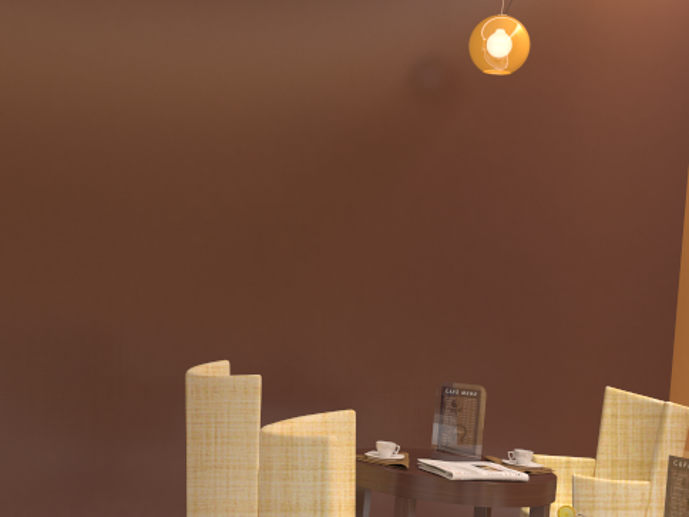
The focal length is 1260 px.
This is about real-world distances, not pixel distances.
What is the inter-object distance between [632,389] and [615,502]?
1.78 metres

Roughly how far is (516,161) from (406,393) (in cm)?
139

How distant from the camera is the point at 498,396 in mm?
6895

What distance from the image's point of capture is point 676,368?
7037mm

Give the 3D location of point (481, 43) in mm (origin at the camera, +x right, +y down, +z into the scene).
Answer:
(665, -1047, 6209)

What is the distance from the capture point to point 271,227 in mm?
6565

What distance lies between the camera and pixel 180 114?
640 centimetres

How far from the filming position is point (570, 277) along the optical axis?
6.98 m

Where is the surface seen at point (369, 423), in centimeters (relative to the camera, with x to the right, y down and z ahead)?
(13, 88, 672)

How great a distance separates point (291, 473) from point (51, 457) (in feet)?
11.1

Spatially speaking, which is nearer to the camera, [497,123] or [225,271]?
[225,271]

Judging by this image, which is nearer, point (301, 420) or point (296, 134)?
point (301, 420)

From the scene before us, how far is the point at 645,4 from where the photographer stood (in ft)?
23.2

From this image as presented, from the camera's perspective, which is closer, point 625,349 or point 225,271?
point 225,271

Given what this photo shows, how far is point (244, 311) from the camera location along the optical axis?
21.4ft

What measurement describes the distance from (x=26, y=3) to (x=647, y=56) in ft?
11.0

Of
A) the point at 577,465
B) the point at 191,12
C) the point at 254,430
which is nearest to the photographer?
the point at 254,430

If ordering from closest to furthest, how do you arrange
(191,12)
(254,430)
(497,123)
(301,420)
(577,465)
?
(301,420), (254,430), (577,465), (191,12), (497,123)

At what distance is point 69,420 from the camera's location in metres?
6.19

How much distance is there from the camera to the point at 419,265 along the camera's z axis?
6.79 metres

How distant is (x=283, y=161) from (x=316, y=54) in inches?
23.3

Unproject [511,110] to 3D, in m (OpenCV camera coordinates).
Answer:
(0.90, -0.80, 6.92)

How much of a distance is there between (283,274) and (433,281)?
82 cm
